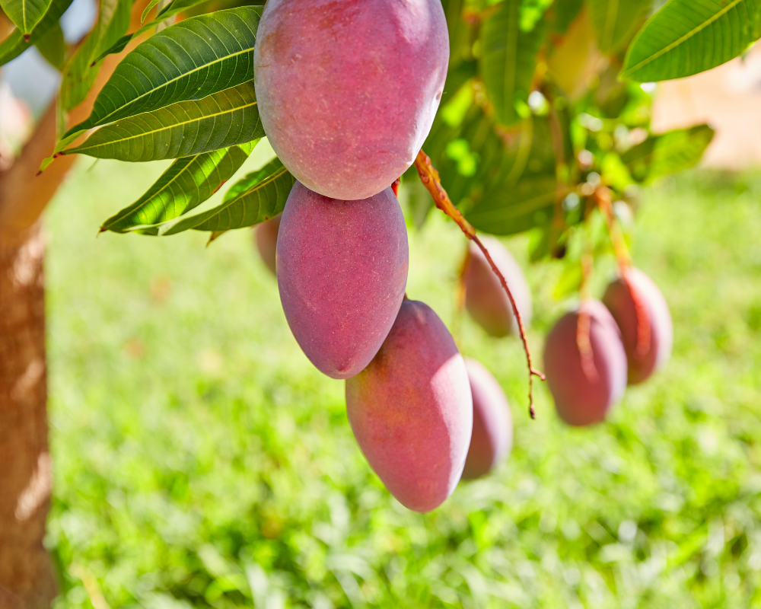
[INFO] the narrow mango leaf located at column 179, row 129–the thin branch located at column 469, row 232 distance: 0.163 metres
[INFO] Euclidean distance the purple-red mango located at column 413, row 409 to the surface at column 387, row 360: 0.034 metres
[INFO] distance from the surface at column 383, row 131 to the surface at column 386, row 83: 0.023 metres
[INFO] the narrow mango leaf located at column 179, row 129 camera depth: 0.507 metres
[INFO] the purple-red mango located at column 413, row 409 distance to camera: 0.611 metres
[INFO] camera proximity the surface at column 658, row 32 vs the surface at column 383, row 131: The surface at column 383, row 131
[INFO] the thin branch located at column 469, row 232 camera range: 0.548 metres
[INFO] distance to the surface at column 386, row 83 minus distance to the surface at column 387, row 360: -0.137 metres
